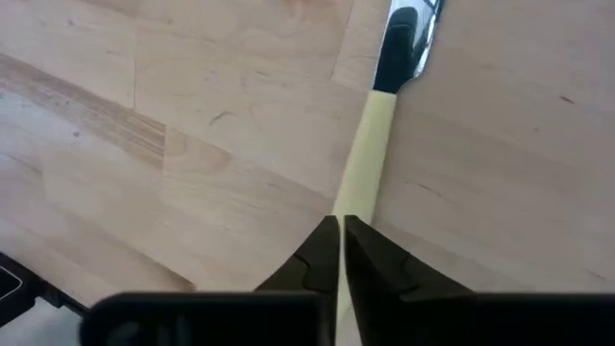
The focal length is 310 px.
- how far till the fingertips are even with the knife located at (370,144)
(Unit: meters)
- 0.019 meters
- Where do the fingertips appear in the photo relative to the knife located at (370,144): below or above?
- below
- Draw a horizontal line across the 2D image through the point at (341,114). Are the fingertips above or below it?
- below
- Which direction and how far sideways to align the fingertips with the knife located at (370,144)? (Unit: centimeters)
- 1.3 centimeters right
